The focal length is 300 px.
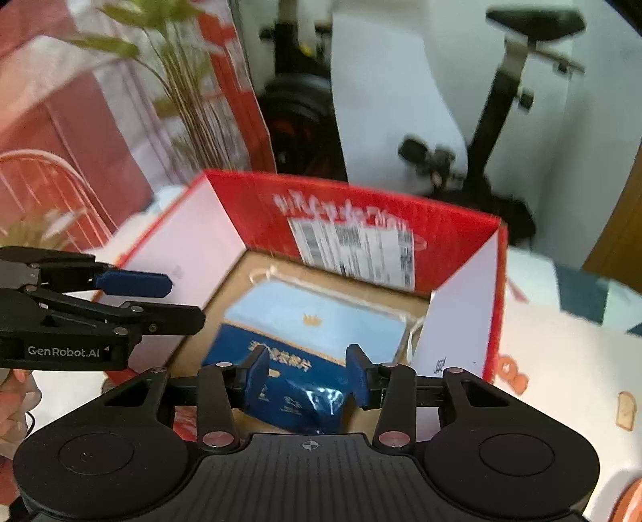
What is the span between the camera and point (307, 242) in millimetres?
320

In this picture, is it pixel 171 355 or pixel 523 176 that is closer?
pixel 171 355

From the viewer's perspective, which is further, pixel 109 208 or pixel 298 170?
pixel 298 170

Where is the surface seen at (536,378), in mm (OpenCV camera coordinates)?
(236, 101, 228)

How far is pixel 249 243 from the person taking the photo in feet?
1.241

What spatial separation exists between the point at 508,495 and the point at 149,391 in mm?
89

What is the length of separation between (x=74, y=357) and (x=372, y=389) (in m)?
0.124

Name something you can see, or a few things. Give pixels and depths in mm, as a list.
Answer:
- blue cotton pad pouch [305,361]: 237 mm

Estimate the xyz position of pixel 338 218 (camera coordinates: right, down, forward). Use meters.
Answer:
(0.029, -0.058, 0.273)

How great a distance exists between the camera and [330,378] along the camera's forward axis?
0.223 metres

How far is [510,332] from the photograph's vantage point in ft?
0.879

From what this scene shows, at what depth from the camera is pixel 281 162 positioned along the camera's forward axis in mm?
975

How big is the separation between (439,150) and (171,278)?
623mm

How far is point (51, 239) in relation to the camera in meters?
0.387

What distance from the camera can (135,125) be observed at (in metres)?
0.469

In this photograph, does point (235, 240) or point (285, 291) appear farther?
point (235, 240)

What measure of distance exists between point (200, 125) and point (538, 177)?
3.671 ft

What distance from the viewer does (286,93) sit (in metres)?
0.762
